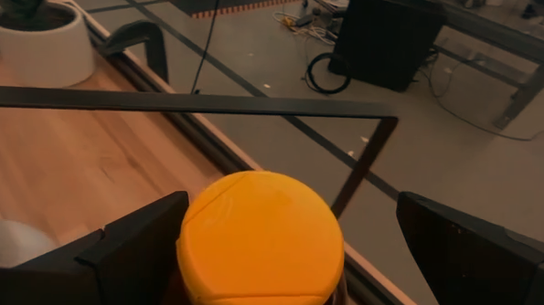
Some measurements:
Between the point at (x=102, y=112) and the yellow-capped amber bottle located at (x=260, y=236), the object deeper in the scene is the point at (x=102, y=112).
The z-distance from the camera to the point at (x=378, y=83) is 82.6 in.
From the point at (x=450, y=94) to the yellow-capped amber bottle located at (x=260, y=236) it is 102.1 in.
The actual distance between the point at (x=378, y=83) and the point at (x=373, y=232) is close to 47.5 in.
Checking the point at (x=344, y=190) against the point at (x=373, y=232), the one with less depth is the point at (x=344, y=190).
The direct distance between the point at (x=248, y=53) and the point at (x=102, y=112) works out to 76.6 in.
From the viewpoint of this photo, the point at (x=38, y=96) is 4.1 in away.
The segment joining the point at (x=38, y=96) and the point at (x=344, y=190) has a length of 6.2 in.
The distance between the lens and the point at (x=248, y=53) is 85.8 in.
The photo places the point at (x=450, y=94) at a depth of 88.2 in.
